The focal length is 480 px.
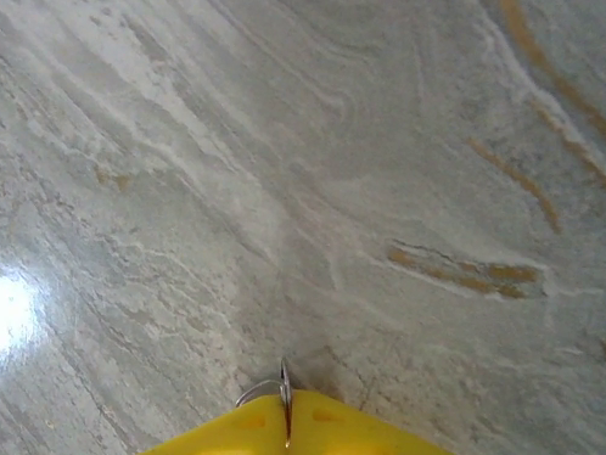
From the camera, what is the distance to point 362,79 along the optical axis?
0.077m

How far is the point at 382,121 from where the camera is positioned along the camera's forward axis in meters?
0.077

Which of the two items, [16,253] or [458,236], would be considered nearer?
[458,236]

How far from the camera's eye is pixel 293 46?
81mm

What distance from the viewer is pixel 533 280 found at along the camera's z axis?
7.2 centimetres

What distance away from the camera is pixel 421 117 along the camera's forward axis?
74 mm

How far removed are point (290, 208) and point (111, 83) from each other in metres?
0.051

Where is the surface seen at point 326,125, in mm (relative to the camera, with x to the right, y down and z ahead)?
(4, -17, 82)

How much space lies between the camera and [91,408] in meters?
0.144

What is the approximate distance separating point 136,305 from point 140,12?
0.069m

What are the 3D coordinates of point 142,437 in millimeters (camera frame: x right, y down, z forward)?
(-47, 61, 134)

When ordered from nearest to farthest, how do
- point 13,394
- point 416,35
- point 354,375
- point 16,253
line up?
point 416,35, point 354,375, point 16,253, point 13,394

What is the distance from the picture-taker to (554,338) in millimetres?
73

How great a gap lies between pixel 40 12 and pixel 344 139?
0.082 meters

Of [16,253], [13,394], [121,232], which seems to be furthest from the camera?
[13,394]

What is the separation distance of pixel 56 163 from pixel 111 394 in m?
0.069

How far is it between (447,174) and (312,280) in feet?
0.106

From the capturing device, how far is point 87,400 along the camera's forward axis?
14.4cm

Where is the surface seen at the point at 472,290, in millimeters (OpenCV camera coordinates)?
(27, 10, 77)

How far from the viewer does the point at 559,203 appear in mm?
68

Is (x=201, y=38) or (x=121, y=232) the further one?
(x=121, y=232)

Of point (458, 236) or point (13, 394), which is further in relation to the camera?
point (13, 394)
